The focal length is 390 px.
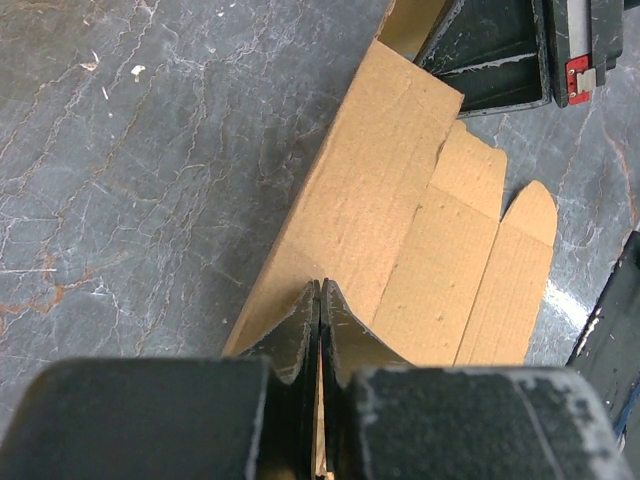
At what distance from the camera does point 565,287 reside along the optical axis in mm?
296

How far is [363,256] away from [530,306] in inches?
7.39

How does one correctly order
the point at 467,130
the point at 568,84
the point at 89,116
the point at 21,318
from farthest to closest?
the point at 467,130
the point at 89,116
the point at 21,318
the point at 568,84

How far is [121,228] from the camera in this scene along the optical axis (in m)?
0.22

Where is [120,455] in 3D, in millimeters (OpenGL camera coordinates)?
(-15, -16, -29)

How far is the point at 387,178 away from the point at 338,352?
10.0 cm

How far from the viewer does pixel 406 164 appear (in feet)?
0.56

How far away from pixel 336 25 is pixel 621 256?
0.943ft

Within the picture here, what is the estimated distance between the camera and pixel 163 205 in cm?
22.4

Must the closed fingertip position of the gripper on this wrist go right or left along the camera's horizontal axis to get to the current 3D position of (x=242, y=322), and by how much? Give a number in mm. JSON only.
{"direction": "left", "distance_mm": 28}

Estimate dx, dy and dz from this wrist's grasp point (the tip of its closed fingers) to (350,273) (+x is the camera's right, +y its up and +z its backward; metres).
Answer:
(0.012, 0.006, -0.008)

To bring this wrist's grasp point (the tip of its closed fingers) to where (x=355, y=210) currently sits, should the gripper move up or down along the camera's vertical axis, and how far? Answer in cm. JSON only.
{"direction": "up", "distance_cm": 3.2}

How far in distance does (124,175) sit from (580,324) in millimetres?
333

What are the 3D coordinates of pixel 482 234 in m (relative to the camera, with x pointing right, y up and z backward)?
(0.111, 0.005, -0.279)

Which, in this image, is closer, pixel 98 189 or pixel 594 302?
pixel 98 189

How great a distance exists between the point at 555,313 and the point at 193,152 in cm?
27.8

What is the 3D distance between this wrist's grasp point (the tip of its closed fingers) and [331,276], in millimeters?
8

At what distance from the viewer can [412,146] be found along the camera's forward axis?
17.1 centimetres

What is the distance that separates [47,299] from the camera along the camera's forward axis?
203 mm

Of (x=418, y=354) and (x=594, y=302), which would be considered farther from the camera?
(x=594, y=302)

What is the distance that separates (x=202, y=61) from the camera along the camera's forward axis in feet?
0.79

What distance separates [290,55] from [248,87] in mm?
37

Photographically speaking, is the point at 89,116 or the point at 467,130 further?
the point at 467,130

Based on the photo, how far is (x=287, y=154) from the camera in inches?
9.77

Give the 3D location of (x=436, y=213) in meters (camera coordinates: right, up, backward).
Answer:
(0.076, 0.019, -0.271)

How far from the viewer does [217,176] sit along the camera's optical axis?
23.4 centimetres

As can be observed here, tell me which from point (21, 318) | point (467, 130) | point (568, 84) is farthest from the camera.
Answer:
point (467, 130)
